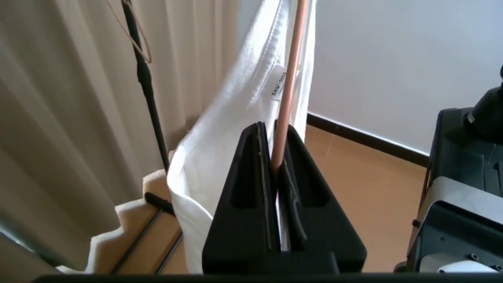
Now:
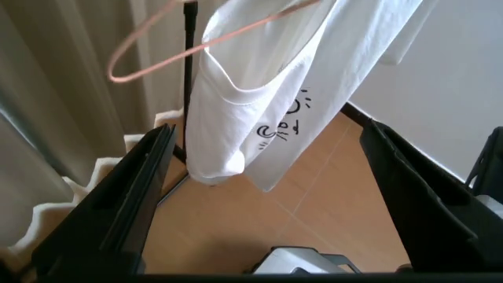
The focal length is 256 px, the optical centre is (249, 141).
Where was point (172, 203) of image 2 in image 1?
[177, 264]
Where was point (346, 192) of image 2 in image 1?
[347, 205]
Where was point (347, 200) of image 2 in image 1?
[351, 212]
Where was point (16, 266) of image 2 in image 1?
out of view
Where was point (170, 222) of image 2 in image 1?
out of view
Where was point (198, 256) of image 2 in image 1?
out of view
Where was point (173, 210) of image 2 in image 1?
[179, 271]
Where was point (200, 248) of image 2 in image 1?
out of view
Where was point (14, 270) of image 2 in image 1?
out of view
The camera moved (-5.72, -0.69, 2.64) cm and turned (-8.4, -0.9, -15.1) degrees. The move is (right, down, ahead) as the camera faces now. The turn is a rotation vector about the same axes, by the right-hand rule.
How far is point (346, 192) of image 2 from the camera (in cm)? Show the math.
In image 1: (347, 205)
Lens distortion: small
Without the rotation = (347, 205) rotated by (8.4, 0.9, 15.1) degrees = (334, 190)
Shift in x = 334 − 346 = -12 px
Pixels from centre = 334 − 249 = 85 px
Depth = (focal length × move right − pixels from centre × move ahead) / shift = (256 × (-5.72) − 85 × 2.64) / (-12) = (-1464.32 − 224.4) / (-12) = -1688.72 / (-12) = 140.7 cm
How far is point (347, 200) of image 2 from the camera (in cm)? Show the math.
In image 1: (351, 212)
Lens distortion: small
Without the rotation = (351, 212) rotated by (8.4, 0.9, 15.1) degrees = (335, 197)
Shift in x = 335 − 347 = -12 px
Pixels from centre = 335 − 249 = 86 px
Depth = (focal length × move right − pixels from centre × move ahead) / shift = (256 × (-5.72) − 86 × 2.64) / (-12) = (-1464.32 − 227.04) / (-12) = -1691.36 / (-12) = 140.9 cm
